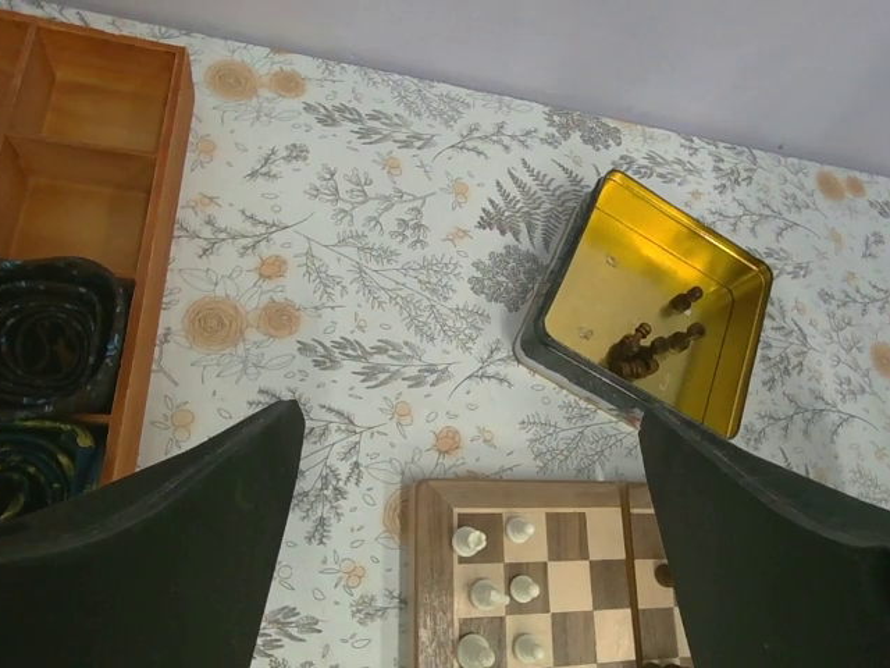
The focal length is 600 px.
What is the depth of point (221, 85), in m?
0.455
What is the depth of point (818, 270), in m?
0.603
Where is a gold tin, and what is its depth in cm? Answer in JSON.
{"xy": [637, 249], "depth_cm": 52.9}
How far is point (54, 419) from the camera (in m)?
0.295
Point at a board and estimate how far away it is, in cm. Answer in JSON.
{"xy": [591, 626], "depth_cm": 37.8}
